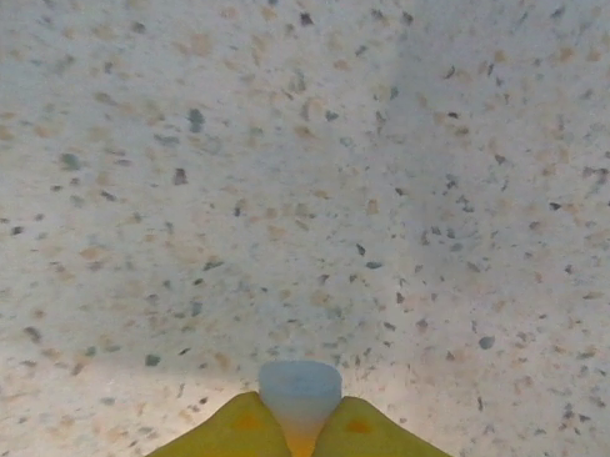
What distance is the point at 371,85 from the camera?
101 millimetres

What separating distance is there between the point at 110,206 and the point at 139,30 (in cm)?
3.5

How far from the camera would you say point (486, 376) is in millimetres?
110

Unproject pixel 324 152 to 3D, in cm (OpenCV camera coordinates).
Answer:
(0.4, -1.6, 10.2)

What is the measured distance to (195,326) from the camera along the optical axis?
104mm

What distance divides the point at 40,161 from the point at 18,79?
0.016 meters

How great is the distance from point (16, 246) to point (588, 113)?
0.123 metres

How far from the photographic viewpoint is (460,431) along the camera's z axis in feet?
0.364

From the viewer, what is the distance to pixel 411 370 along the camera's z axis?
108mm

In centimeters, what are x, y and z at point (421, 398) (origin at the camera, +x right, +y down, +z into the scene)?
(2.7, 3.9, 10.9)

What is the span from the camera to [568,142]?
10.6 centimetres

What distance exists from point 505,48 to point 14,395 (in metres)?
0.128

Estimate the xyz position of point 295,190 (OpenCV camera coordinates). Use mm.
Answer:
(-2, -8, 102)

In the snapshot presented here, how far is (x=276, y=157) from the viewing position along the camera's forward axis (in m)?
0.101

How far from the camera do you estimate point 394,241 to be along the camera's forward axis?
0.344 ft

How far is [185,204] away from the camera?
0.101m

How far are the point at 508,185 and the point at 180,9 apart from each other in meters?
0.076
